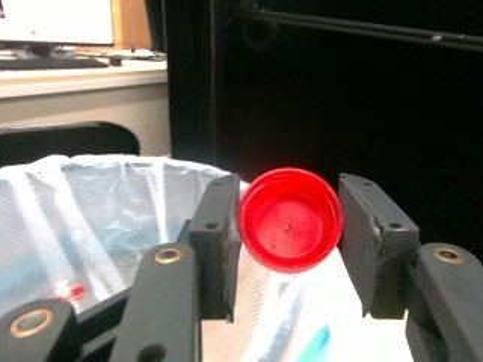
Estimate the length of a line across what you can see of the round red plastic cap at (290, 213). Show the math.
True span ≈ 3.1 cm
Opposite edges: (290, 169), (290, 272)
Span in the image = 272 - 169 = 103 px
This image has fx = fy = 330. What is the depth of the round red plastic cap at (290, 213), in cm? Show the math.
Depth = focal length · true span / span in the image = 330 · 3.1 / 103 = 9.9 cm
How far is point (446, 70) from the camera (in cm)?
105.7
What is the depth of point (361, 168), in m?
1.329
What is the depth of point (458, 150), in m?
1.100
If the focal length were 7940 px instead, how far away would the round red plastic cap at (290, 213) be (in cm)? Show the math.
Depth = focal length · true span / span in the image = 7940 · 3.1 / 103 = 239.0 cm
